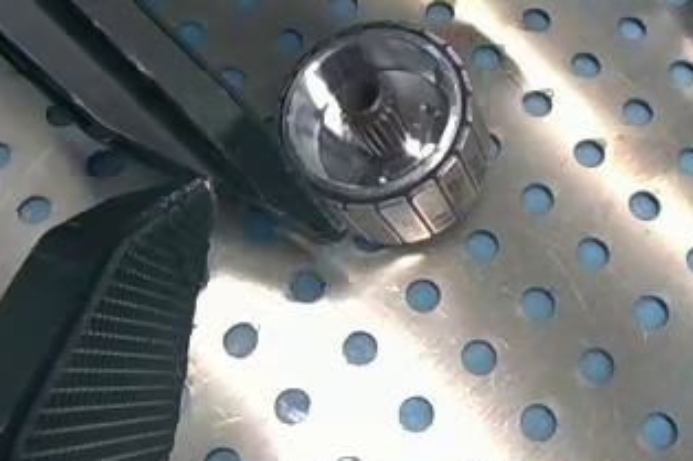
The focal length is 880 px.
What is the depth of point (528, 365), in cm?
16.9
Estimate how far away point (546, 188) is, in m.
0.187
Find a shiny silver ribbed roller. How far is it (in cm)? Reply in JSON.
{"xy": [382, 126], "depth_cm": 16.0}
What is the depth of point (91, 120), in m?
0.141
